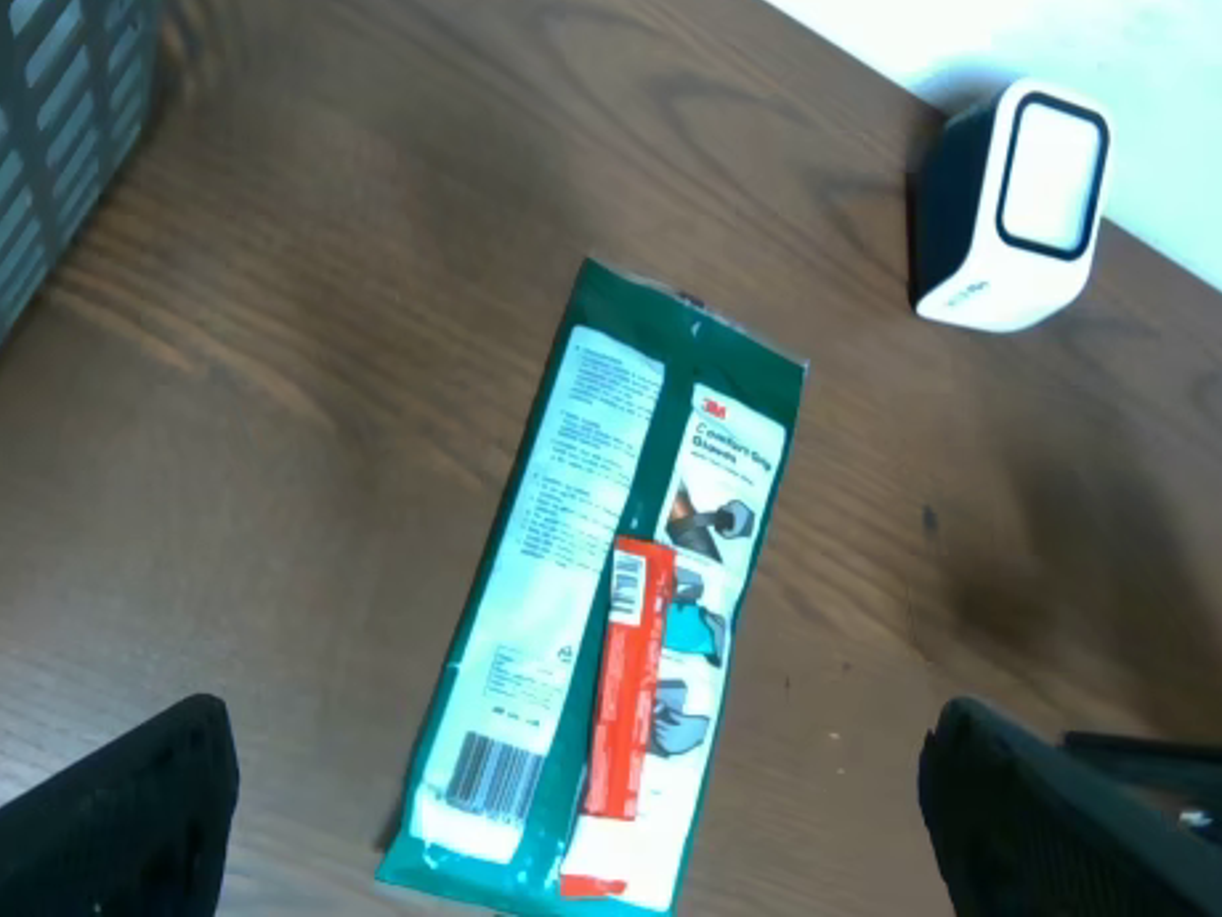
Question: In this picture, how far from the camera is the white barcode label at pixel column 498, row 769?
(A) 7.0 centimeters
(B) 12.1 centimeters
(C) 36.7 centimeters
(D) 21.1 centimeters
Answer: C

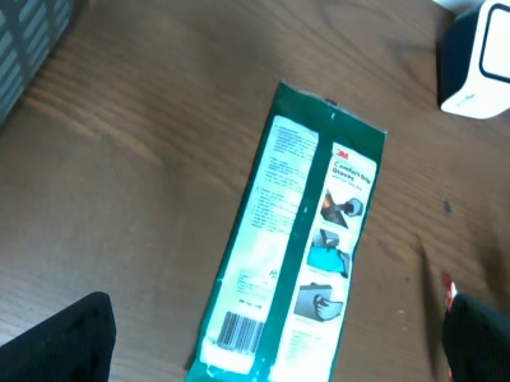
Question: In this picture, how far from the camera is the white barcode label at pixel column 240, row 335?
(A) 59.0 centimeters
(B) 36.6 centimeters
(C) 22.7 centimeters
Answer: B

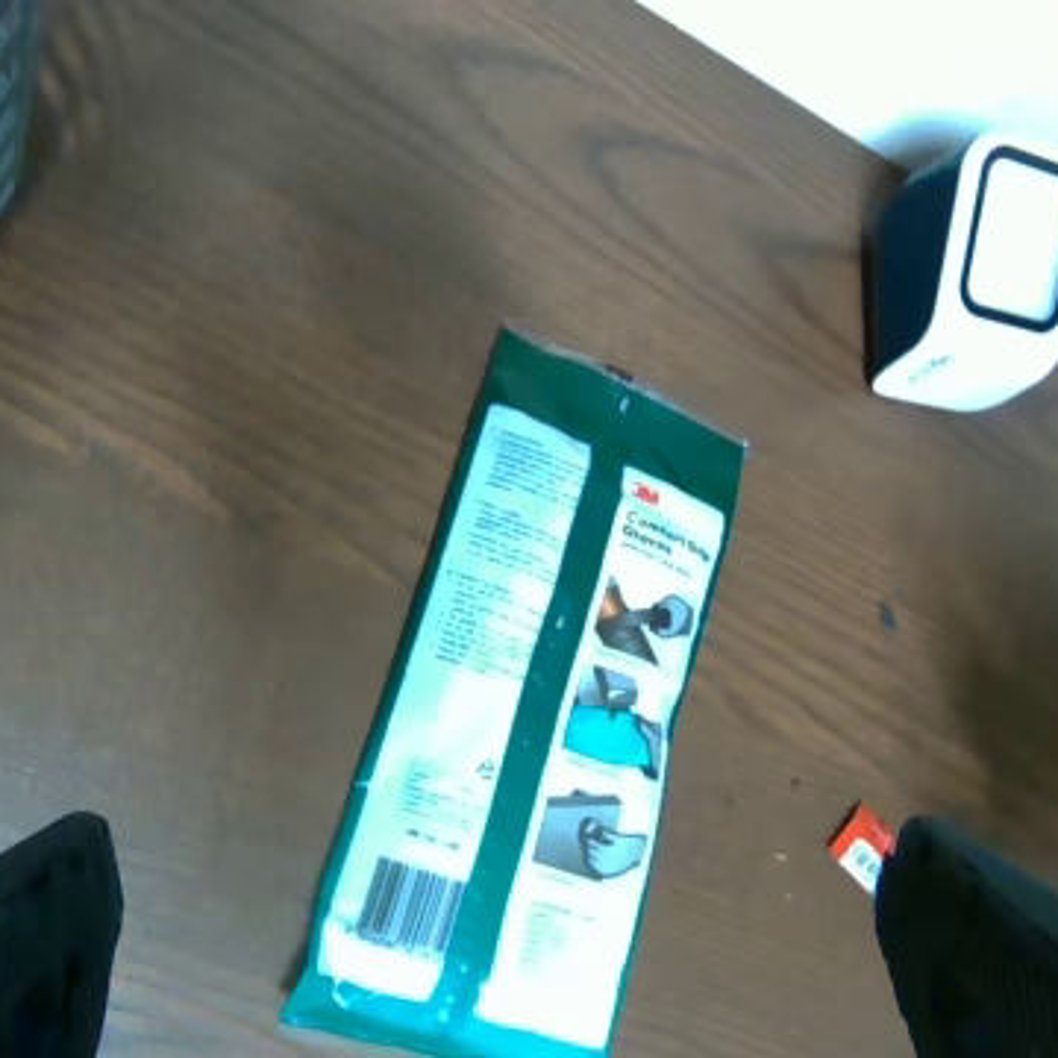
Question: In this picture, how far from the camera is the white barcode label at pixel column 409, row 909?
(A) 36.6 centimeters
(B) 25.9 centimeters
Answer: A

